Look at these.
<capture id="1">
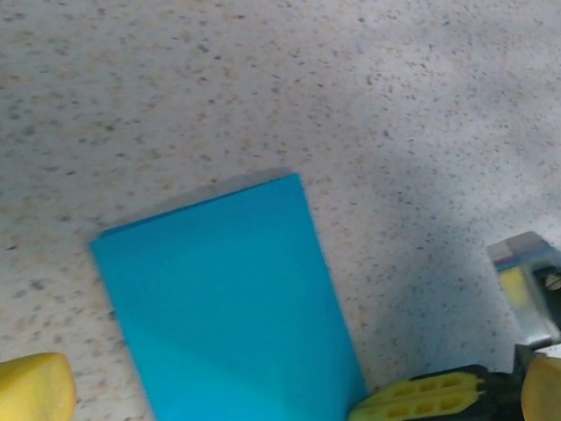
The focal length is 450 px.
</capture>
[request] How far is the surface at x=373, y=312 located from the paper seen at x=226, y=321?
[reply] 83 mm
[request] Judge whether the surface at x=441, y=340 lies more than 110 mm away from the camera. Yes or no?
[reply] yes
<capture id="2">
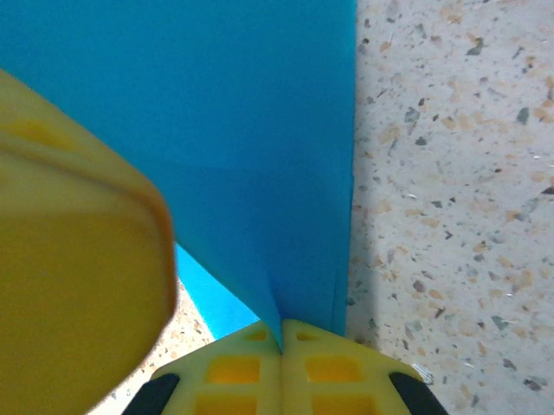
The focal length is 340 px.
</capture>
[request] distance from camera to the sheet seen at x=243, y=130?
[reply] 98 mm
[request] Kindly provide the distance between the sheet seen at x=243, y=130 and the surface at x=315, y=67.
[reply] 26 mm
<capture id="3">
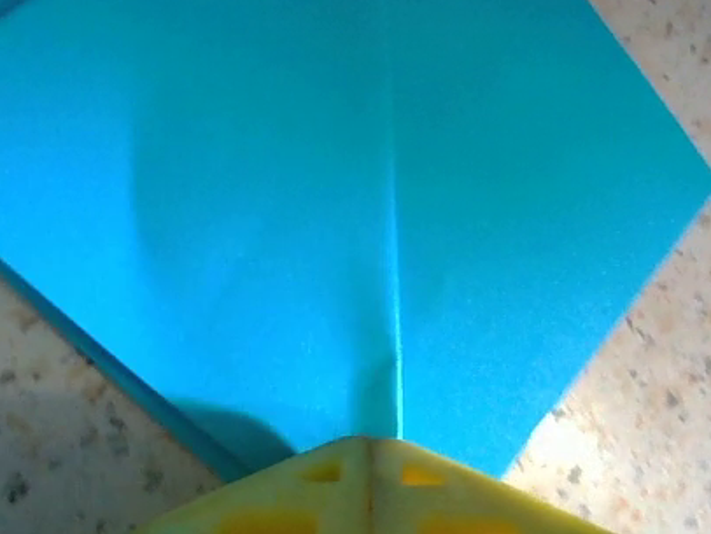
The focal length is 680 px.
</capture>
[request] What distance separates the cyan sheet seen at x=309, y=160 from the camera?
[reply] 98 mm
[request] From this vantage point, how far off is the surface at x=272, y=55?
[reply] 97 mm
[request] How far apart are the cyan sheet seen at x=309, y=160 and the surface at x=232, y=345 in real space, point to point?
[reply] 28 mm
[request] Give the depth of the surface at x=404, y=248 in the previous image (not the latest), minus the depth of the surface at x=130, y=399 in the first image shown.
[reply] -99 mm
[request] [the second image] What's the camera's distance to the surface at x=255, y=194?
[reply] 96 mm
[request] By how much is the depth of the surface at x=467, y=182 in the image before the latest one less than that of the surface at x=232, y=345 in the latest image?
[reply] 21 mm
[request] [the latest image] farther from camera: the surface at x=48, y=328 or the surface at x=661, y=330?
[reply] the surface at x=661, y=330
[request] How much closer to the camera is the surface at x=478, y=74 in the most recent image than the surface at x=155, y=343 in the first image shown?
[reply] 75 mm
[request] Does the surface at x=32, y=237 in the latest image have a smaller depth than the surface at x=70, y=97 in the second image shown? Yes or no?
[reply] yes
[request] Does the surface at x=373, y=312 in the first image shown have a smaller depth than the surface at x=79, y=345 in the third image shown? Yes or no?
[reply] no
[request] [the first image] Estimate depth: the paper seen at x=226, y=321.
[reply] 200 mm
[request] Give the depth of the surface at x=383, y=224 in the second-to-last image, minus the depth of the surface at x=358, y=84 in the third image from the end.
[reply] -173 mm
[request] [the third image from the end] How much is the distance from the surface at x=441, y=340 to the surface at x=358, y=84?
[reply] 155 mm
